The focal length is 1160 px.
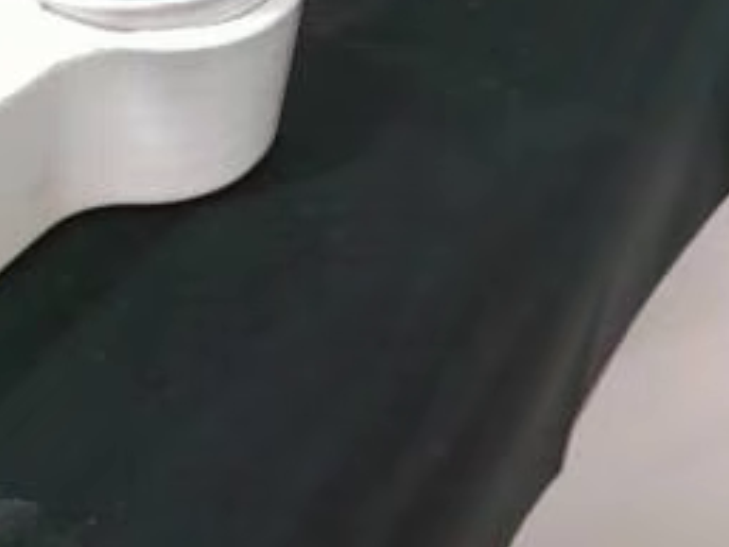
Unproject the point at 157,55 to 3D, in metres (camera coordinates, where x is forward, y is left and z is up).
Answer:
(0.217, 0.038, 0.040)

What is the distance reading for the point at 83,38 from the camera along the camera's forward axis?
0.213m

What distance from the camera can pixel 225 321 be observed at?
0.779ft

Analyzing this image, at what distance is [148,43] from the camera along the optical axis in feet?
0.704

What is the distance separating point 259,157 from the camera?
26.2 cm

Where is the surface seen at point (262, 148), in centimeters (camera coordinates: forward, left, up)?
(26.2, 2.3, 2.7)

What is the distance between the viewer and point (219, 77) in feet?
0.755

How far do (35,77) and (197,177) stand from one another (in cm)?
5.0

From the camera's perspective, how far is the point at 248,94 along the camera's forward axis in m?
0.242

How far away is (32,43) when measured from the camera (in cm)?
21.2

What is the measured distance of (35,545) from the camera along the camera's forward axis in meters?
0.089

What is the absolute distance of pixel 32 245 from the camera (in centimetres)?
24.4

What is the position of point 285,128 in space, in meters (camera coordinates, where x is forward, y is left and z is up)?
(0.282, 0.019, 0.034)
